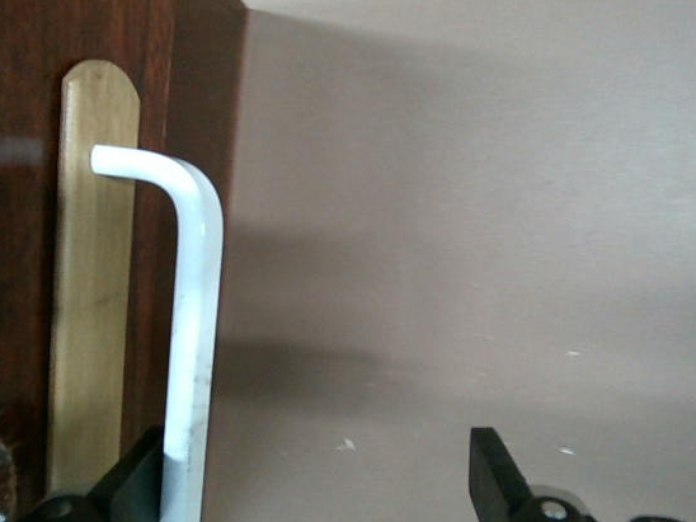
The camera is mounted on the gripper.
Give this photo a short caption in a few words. White handle on dark wood
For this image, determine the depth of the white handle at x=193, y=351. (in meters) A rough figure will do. 0.13 m.
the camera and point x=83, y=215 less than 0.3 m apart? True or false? True.
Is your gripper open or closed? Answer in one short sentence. My gripper is open.
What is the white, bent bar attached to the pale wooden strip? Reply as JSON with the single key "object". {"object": "handle"}
